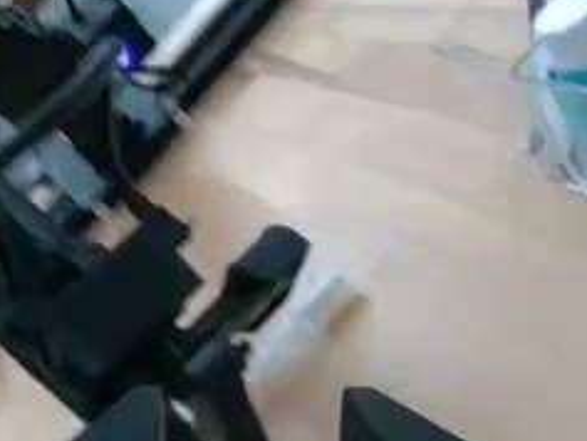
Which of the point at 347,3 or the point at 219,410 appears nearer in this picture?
the point at 219,410

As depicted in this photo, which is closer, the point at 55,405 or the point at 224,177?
the point at 55,405

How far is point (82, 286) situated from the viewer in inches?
11.40

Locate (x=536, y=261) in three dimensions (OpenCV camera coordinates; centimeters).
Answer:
(10.7, 1.9, 37.7)

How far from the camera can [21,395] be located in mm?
594

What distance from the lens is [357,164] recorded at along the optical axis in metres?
0.513

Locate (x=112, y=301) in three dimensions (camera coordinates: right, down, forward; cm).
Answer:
(-6.7, 3.0, 28.9)

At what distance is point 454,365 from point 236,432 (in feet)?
0.366

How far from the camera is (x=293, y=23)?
0.706 metres

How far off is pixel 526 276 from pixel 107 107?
433mm

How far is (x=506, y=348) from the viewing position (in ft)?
1.167

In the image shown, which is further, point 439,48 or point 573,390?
point 439,48

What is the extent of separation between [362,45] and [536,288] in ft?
0.954

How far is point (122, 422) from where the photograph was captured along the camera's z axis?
8.7 centimetres

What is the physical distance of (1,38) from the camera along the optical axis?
0.609 meters

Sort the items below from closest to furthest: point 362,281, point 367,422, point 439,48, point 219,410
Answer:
1. point 367,422
2. point 219,410
3. point 362,281
4. point 439,48

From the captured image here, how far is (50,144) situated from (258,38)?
237mm

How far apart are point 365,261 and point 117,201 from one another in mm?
321

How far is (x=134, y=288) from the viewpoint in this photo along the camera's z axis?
29.1 centimetres

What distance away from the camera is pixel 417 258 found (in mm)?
425

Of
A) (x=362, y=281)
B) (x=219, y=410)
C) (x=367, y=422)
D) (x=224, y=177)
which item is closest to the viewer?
(x=367, y=422)

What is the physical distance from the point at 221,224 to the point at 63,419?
6.93 inches

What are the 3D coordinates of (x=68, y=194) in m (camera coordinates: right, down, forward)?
(-0.207, -0.024, 0.721)
